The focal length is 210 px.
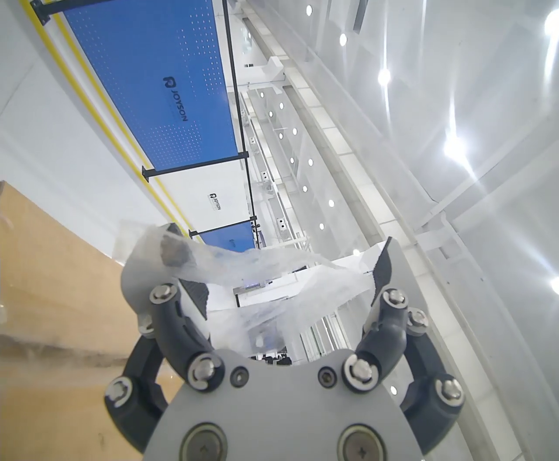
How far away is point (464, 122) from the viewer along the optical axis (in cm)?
373.1

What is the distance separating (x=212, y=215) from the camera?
321.0cm

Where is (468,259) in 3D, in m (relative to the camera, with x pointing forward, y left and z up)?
(4.146, -3.806, -0.602)

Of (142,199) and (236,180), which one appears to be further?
(236,180)

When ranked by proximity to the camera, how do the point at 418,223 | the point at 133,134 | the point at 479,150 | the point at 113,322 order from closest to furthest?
the point at 113,322, the point at 133,134, the point at 479,150, the point at 418,223

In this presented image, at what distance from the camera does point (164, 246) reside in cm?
8.8

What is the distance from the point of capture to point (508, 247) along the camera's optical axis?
3.461m

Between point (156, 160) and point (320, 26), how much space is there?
285.79 inches

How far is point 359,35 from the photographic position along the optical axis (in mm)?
5116

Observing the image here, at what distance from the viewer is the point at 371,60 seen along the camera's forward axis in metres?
5.049

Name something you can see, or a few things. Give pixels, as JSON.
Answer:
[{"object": "clear tape strip", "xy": [227, 256]}]

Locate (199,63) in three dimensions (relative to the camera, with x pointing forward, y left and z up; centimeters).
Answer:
(156.5, 66.8, 130.9)

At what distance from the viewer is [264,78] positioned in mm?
7967

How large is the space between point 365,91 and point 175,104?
563.8 cm

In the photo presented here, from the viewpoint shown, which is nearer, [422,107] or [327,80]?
[422,107]

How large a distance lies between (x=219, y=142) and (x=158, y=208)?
42.18 inches

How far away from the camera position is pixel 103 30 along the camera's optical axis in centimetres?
124.6

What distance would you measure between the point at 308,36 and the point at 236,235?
294.59 inches
